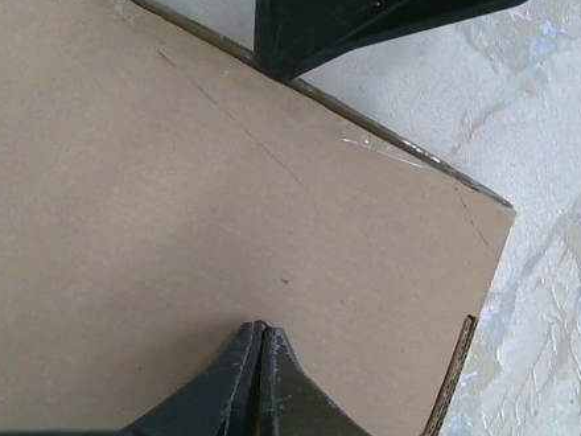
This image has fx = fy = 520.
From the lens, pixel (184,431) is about 7 cm away.
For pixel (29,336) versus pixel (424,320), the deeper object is pixel (424,320).
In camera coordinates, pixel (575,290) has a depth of 22 cm.
